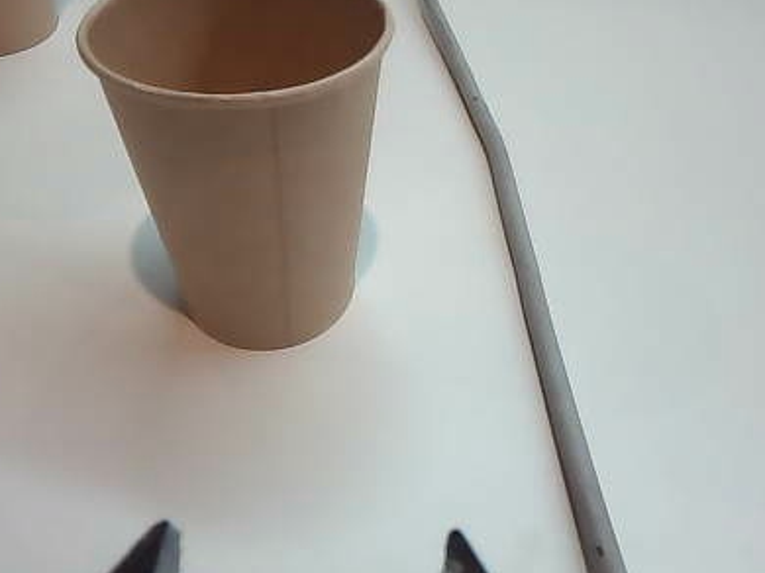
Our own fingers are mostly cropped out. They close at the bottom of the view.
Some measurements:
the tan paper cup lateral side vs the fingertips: Left.
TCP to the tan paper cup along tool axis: 11.9 cm.
